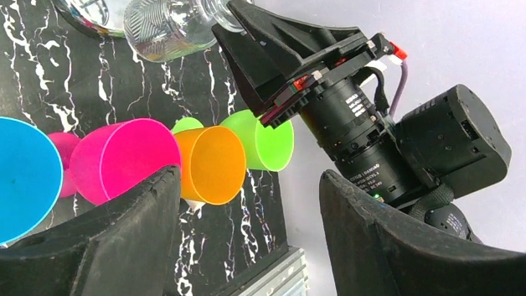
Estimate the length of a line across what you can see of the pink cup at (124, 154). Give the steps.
Physical size ≈ 9.3 cm
Edge pixels: (73, 179), (170, 132)
Size in the image = sqrt((170 - 73)^2 + (179 - 132)^2) = 108 px
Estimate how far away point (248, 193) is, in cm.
66.9
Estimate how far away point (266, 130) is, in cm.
45.6
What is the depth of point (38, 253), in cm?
6.3
